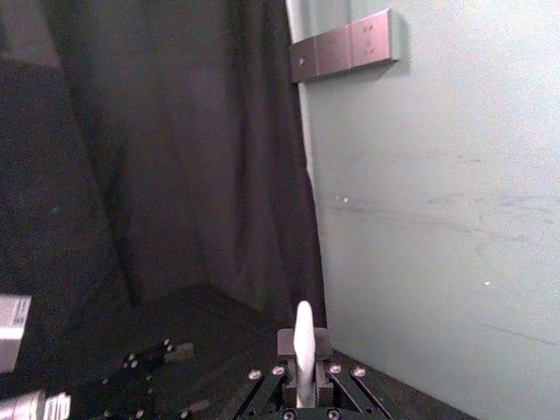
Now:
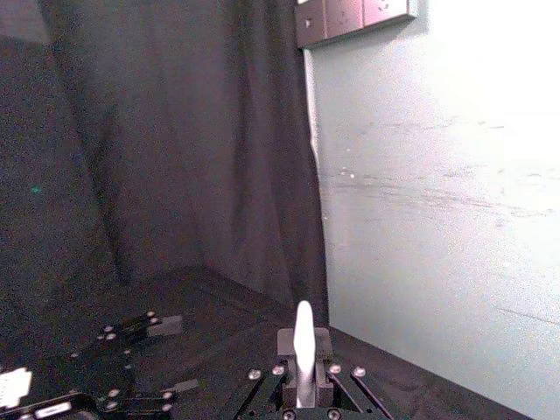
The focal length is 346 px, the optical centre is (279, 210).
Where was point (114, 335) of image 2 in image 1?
[136, 362]
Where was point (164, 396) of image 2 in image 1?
[181, 416]
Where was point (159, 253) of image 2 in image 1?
[167, 274]
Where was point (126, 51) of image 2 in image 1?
[136, 92]
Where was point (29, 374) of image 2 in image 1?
[68, 398]
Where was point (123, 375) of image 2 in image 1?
[147, 399]
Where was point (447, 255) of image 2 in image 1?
[433, 274]
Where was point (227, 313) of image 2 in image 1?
[232, 332]
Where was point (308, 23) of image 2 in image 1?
[301, 61]
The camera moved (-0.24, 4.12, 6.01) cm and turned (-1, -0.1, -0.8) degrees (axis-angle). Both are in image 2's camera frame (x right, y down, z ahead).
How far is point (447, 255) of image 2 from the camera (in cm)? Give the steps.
Match in image 1: (433, 274)
Lens distortion: small
With the camera's turn undone = (433, 274) rotated by (1, 0.1, 0.8) degrees = (432, 270)
Parallax in x = 432 − 447 = -15 px
Pixels from centre = 432 − 279 = 153 px
Depth = (focal length × move right − pixels from centre × move ahead) ÷ parallax = (346 × (-0.24) − 153 × 6.01) ÷ (-15) = (-83.04 − 919.53) ÷ (-15) = -1002.57 ÷ (-15) = 66.8 cm
